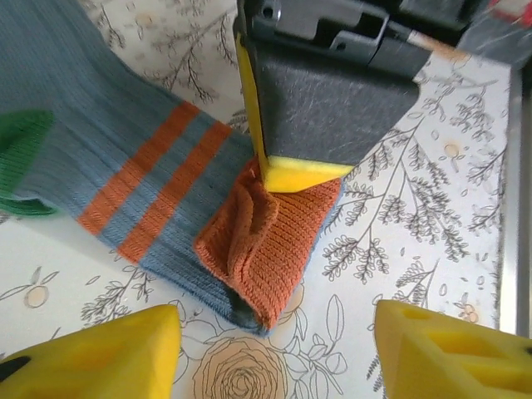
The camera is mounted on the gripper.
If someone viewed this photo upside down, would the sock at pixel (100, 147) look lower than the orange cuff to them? yes
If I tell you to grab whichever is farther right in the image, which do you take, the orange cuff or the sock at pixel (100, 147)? the orange cuff
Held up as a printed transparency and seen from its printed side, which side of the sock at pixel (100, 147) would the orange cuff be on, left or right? right
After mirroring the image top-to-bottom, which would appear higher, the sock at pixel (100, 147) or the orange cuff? the orange cuff
